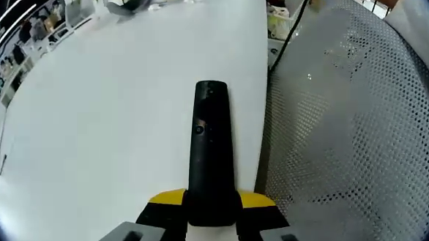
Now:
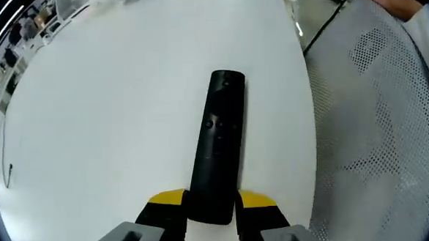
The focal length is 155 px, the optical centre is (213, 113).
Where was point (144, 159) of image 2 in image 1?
[95, 165]
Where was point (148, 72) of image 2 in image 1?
[114, 90]
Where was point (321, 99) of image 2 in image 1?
[282, 122]
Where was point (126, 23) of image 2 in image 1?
[112, 42]
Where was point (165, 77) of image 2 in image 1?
[124, 96]
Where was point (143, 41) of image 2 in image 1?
[119, 61]
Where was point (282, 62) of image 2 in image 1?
[239, 82]
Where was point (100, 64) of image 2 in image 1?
[83, 79]
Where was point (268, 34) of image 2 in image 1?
[234, 52]
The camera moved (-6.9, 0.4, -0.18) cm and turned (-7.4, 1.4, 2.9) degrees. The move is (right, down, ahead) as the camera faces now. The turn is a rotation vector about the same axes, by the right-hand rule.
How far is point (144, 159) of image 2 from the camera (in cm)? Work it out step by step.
Match in image 1: (95, 165)
Lens distortion: too large to triangulate
Depth by eye: about 13.7 cm
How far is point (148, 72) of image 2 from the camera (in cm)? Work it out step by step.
Match in image 1: (114, 90)
Lens distortion: too large to triangulate
Depth by eye: about 18.9 cm
